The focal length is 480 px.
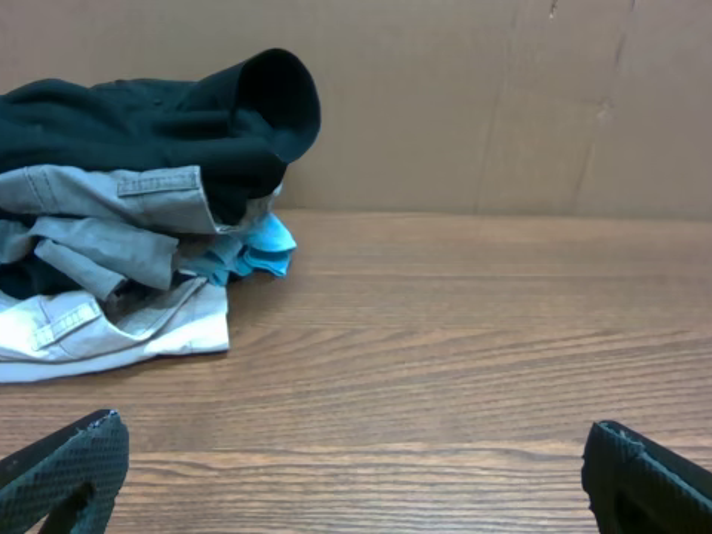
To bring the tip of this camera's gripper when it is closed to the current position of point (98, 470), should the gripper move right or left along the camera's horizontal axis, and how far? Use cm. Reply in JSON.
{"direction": "left", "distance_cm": 4.6}

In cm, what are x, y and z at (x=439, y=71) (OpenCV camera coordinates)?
(9.7, -22.5, 55.3)

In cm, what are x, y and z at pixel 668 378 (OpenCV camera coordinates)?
(24.8, 8.9, 37.8)

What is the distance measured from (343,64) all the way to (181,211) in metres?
0.314

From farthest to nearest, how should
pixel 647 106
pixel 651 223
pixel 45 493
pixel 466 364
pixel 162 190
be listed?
pixel 651 223, pixel 647 106, pixel 466 364, pixel 162 190, pixel 45 493

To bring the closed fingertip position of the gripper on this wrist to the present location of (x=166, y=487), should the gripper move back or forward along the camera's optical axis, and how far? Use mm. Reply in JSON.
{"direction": "forward", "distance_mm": 175}

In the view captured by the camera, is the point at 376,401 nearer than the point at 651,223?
Yes

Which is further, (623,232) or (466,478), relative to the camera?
(623,232)

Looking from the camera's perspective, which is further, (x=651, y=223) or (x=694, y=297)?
(x=651, y=223)

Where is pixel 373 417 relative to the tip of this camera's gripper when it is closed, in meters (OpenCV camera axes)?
(0.012, 0.068, 0.231)

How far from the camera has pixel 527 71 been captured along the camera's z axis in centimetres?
56.6

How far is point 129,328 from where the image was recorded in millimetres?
342

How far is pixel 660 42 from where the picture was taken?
1.863 ft

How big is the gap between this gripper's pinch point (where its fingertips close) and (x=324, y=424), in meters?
0.233

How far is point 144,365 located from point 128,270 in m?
0.083

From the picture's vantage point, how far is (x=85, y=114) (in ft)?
1.103

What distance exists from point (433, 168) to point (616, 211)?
0.282 metres

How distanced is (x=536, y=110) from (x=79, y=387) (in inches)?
22.08

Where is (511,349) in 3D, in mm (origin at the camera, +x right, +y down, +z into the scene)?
(128, 68, 398)

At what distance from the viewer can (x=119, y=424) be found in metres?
0.095

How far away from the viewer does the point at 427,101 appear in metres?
0.569

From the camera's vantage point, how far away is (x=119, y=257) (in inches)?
11.95

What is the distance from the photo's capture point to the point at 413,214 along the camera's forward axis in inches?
24.92

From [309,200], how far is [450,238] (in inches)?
7.26

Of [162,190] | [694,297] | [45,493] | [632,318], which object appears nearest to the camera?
[45,493]

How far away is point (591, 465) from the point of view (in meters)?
0.093

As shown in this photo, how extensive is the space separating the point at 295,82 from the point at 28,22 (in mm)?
309
